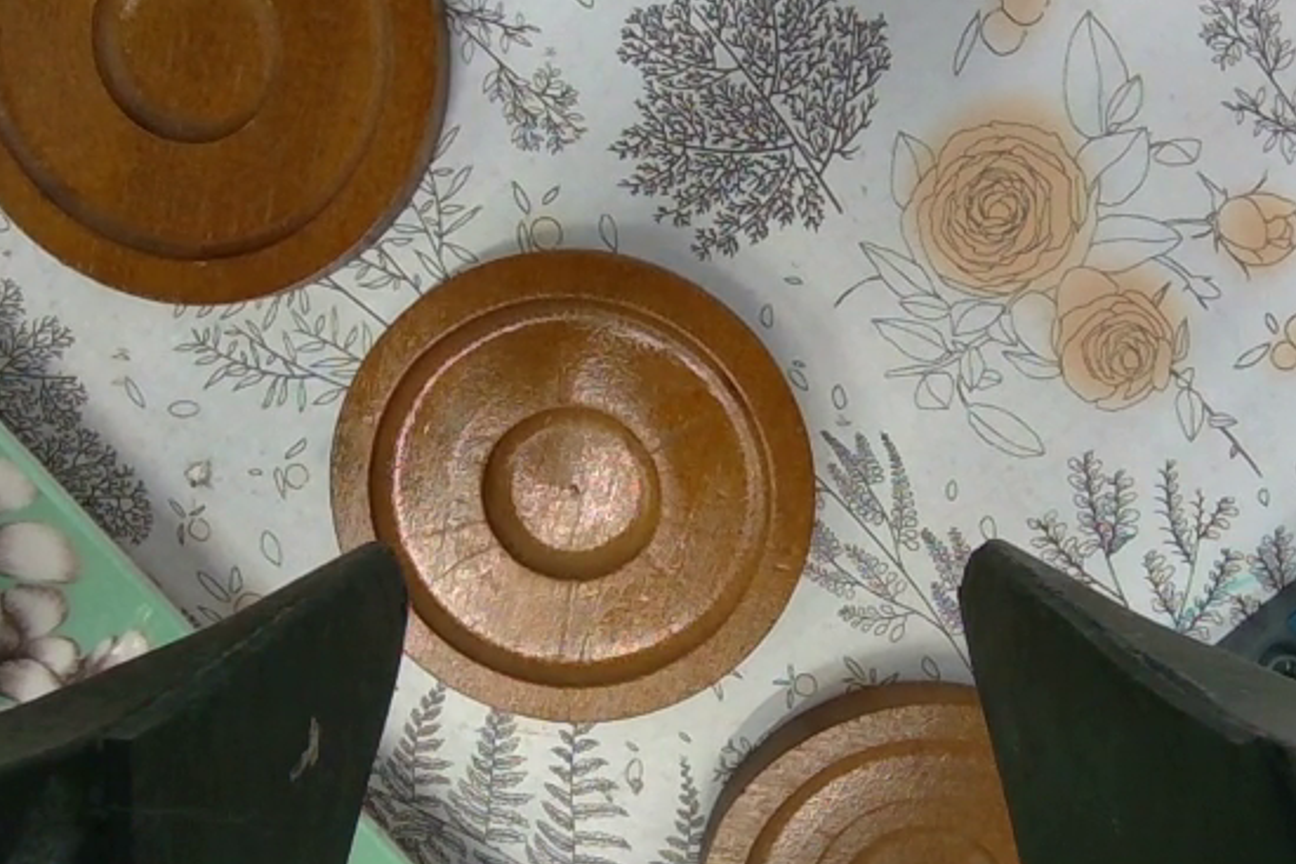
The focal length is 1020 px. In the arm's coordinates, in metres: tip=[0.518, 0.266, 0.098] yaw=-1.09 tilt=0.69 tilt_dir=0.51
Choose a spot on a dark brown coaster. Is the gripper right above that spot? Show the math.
Dark brown coaster: pixel (571, 453)
Spot straight below the gripper: (695, 451)
Error right in the image: about -0.029 m
Error up in the image: about -0.001 m
Image right, in the arm's axes = (cos(yaw), sin(yaw)) = (cos(-1.09), sin(-1.09)) = (0.462, -0.887)
Image up, in the arm's axes = (-sin(yaw), cos(yaw)) = (0.887, 0.462)
Move = error right * image right + error up * image up = -0.029 * (0.462, -0.887) + (-0.001) * (0.887, 0.462) = (-0.014, 0.025) m
New position = tip + move = (0.518, 0.266) + (-0.014, 0.025) = (0.504, 0.291) m
Length of the move = sqrt((-0.014)^2 + 0.025^2) = 0.029 m
Lined up (within 0.02 m)? 0.029 >= 0.02, so no
